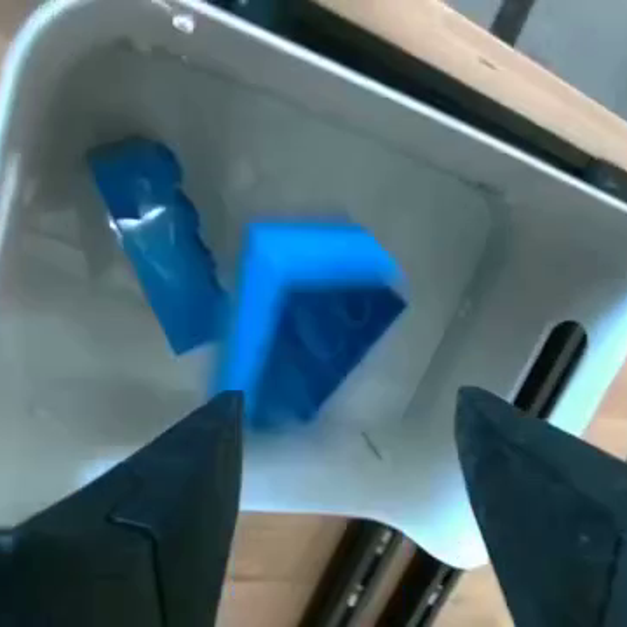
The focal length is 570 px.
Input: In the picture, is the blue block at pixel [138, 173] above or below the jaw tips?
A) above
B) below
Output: A)
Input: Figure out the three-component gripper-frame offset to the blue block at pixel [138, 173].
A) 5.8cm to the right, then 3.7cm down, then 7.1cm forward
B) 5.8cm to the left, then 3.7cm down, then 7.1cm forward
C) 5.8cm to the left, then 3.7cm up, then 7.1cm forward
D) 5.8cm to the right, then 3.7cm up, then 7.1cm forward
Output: C)
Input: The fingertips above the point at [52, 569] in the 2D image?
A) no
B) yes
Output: B)
